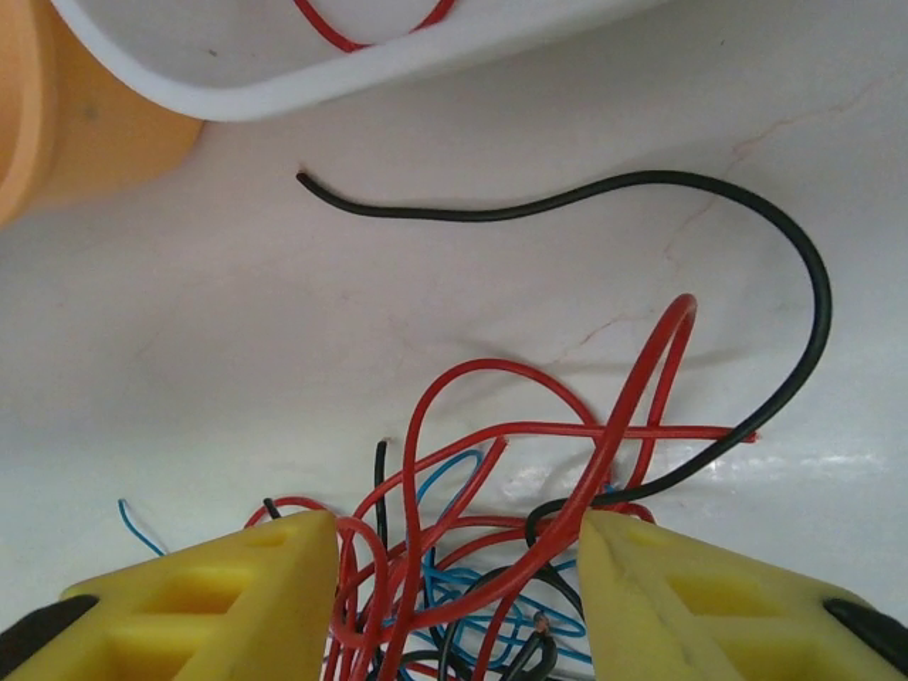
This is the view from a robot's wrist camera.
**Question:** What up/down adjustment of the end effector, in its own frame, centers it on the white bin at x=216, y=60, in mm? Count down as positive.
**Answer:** -73

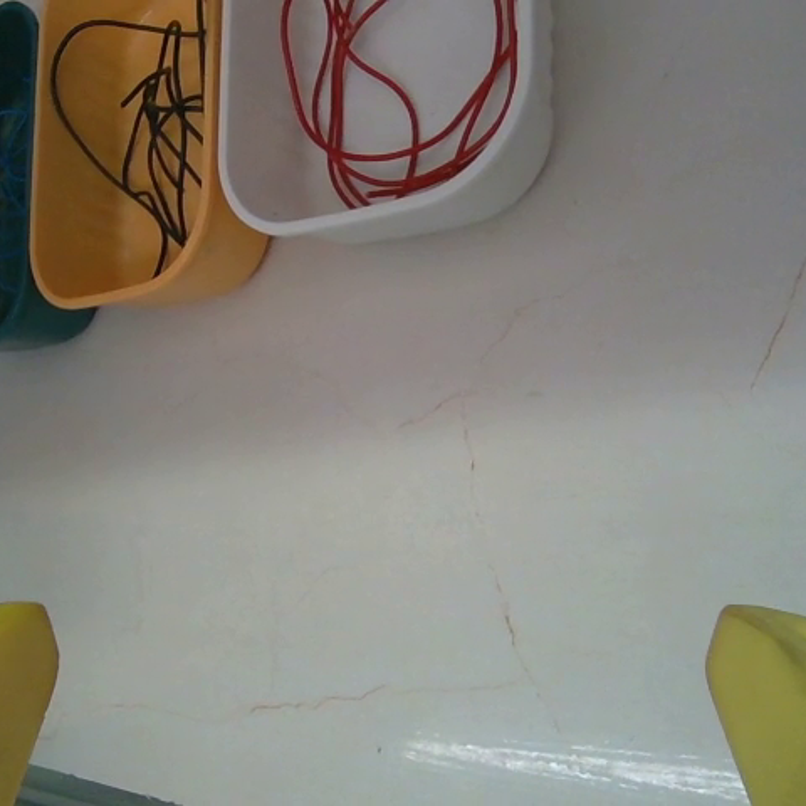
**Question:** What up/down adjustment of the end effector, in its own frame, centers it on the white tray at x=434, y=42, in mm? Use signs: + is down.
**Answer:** -86

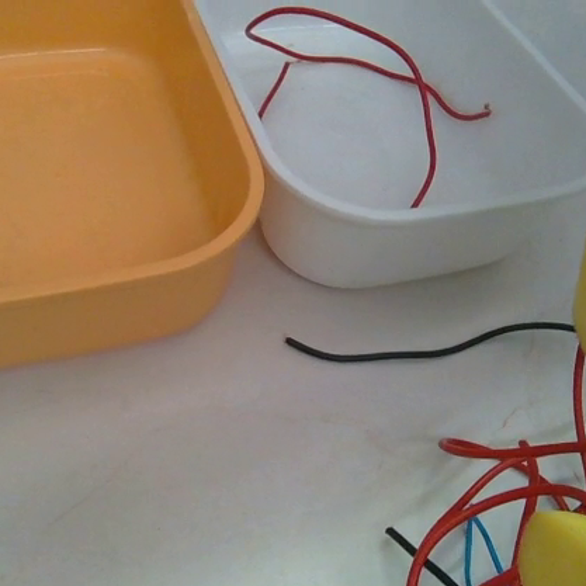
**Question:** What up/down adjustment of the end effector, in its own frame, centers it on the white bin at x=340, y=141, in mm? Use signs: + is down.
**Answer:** -35

